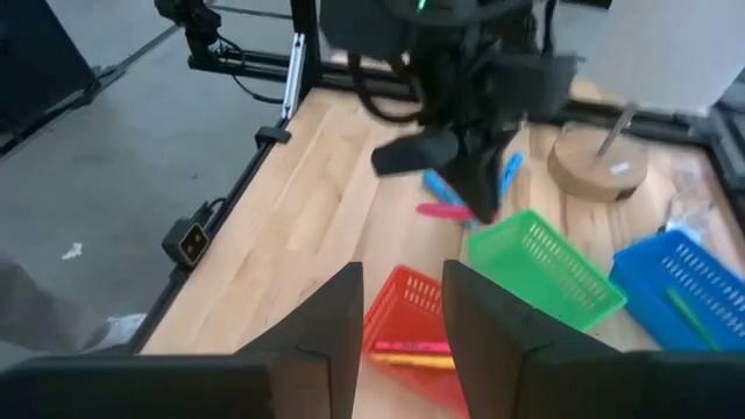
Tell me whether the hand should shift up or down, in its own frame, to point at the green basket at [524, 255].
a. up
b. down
b
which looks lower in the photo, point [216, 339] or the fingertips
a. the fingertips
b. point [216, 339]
b
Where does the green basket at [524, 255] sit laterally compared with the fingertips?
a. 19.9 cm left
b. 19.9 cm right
b
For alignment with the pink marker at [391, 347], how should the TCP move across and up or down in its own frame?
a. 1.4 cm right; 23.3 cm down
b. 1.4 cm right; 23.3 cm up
a
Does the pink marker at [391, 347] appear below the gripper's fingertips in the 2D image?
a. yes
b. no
a
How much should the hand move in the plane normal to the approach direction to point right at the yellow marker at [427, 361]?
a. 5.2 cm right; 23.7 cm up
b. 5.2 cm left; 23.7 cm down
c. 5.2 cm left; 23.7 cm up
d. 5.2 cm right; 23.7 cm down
d
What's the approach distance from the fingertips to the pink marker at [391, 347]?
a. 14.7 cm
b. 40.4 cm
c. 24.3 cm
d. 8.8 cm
c
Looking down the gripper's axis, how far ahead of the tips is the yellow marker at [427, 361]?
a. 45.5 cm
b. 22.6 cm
b
